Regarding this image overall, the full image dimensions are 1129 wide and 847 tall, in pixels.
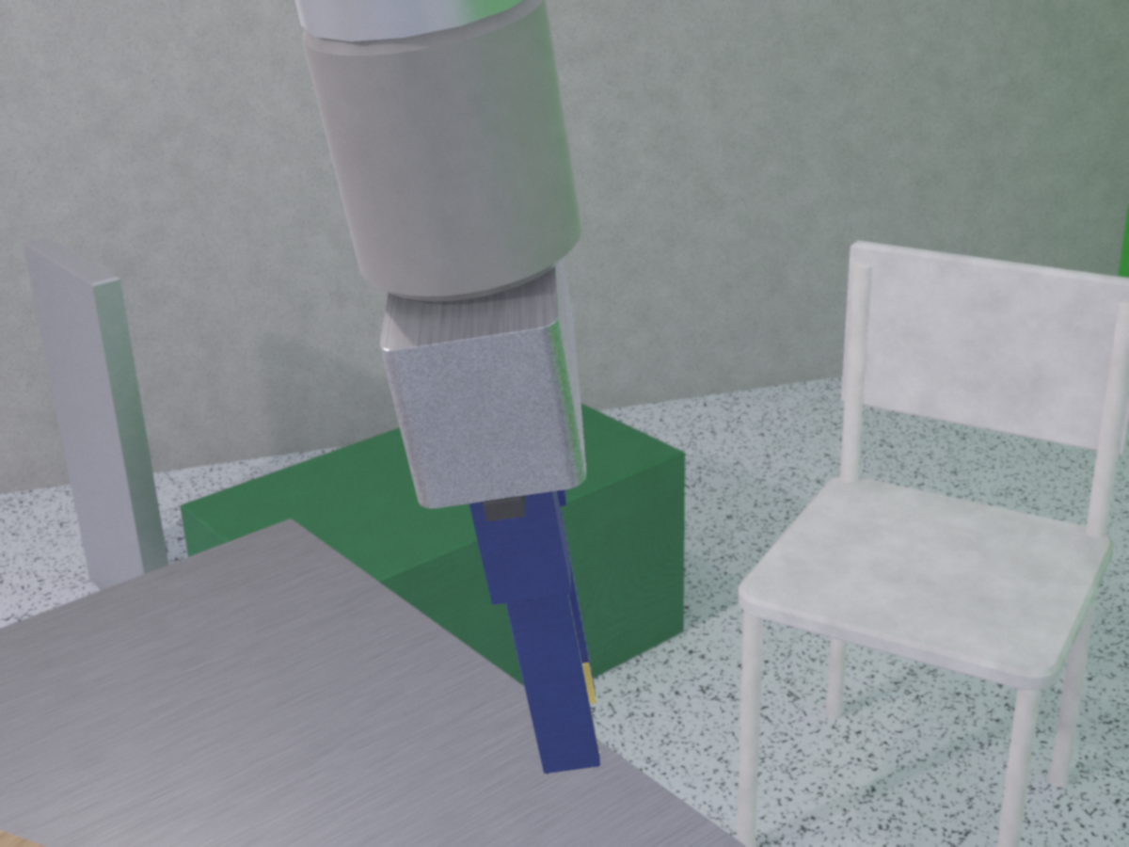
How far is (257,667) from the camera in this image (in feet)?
3.360

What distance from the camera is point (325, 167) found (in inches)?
126.24

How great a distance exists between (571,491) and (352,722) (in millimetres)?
1479

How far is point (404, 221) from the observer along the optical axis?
13.24 inches

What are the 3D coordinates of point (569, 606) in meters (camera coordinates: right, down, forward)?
(0.001, 0.052, 0.408)

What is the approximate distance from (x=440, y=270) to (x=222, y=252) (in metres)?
2.997

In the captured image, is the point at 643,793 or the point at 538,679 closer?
the point at 538,679

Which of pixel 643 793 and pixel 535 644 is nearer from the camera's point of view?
pixel 535 644

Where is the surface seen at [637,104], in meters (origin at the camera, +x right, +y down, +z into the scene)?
(0.169, -0.740, 3.337)

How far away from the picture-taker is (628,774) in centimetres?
90.7

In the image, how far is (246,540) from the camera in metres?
1.190

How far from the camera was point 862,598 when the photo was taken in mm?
1975

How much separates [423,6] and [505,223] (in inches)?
2.12

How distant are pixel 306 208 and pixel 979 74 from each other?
1675 mm

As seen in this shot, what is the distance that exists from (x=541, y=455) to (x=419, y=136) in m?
0.081

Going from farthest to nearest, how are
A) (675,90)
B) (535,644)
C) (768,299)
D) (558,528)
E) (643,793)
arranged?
(768,299) > (675,90) > (643,793) > (535,644) > (558,528)

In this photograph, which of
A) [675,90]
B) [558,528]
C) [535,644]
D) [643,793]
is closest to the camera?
[558,528]

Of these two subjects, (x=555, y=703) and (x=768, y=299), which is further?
(x=768, y=299)

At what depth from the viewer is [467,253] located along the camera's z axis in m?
0.339

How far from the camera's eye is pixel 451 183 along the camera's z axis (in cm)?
32.9

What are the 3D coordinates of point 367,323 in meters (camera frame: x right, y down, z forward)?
(-0.465, -0.236, 3.383)

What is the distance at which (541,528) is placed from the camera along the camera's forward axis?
0.380 m

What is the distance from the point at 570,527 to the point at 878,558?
572mm
